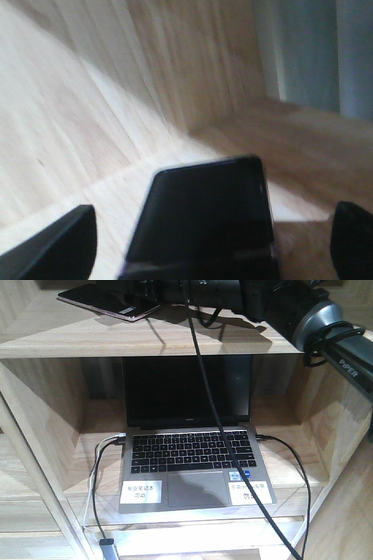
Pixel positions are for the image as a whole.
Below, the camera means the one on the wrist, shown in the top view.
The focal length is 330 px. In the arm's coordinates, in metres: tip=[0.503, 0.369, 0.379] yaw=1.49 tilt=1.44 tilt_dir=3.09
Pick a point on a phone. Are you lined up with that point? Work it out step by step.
Phone: at (202, 229)
Spot straight below the gripper: (224, 252)
Error right in the image ≈ -0.008 m
Error up in the image ≈ 0.015 m
Image right, in the arm's axes = (cos(yaw), sin(yaw)) = (cos(1.49), sin(1.49)) = (0.081, 0.997)
Image up, in the arm's axes = (-sin(yaw), cos(yaw)) = (-0.997, 0.081)
Move = error right × image right + error up × image up = -0.008 × (0.081, 0.997) + 0.015 × (-0.997, 0.081) = (-0.016, -0.007) m
Goal = tip + move = (0.503, 0.369) + (-0.016, -0.007) = (0.487, 0.362) m
Distance to move = √((-0.016)² + (-0.007)²) = 0.017 m
Lined up (within 0.02 m)? 0.017 < 0.02, so yes
